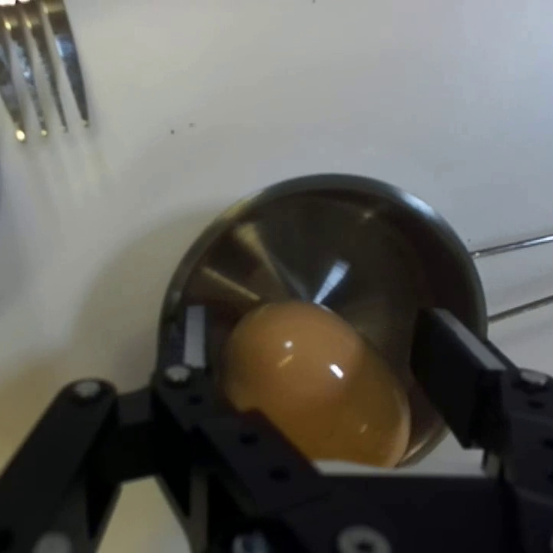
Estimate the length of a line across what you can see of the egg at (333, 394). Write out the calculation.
Actual size ≈ 6.2 cm
Edges: (236, 326), (407, 446)
Size in the image = √((407 - 236)² + (446 - 326)²) = 209 px
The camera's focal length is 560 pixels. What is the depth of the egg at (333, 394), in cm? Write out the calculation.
Distance from the camera = focal length · actual size / size in the image = 560 · 6.2 / 209 = 16.6 cm
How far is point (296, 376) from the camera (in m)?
0.16
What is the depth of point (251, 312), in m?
0.18
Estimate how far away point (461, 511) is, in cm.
8.8
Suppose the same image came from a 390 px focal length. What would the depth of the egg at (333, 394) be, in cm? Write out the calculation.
Distance from the camera = focal length · actual size / size in the image = 390 · 6.2 / 209 = 11.6 cm
